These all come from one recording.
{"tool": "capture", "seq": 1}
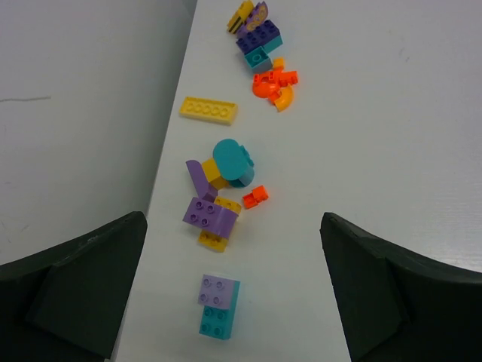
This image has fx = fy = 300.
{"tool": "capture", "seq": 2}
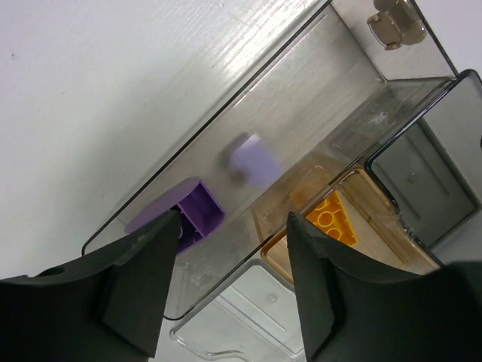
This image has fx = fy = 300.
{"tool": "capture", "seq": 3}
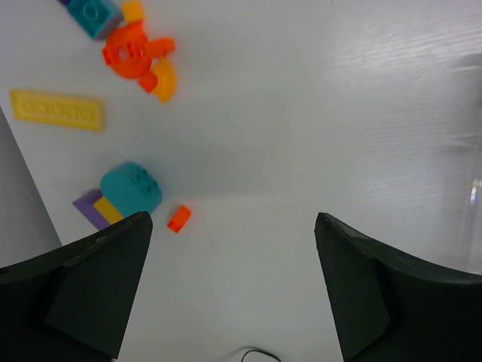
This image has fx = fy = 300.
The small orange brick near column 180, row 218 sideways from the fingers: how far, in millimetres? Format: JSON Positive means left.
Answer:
{"left_mm": 65}
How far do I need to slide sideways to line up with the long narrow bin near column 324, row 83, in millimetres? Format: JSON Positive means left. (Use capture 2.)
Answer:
{"left_mm": -65}
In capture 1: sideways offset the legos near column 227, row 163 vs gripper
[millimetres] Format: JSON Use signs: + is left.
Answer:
{"left_mm": 14}
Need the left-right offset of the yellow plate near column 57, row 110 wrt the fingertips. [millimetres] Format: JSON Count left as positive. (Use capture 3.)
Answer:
{"left_mm": 191}
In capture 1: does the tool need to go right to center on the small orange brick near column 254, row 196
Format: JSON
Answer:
{"estimate": true}
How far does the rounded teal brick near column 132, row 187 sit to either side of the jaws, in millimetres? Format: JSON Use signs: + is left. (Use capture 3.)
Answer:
{"left_mm": 108}
